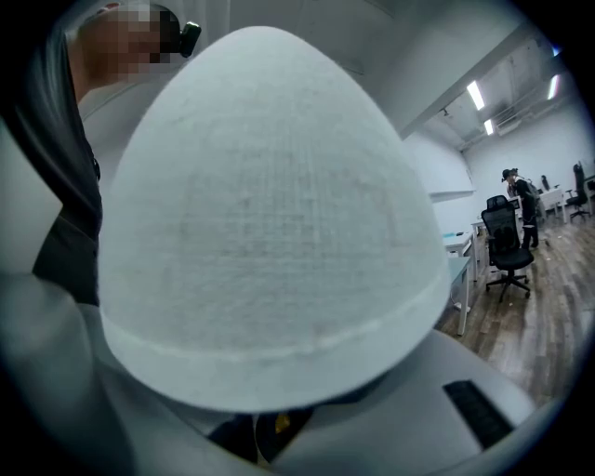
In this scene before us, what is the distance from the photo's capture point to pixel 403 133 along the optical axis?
120.3 centimetres
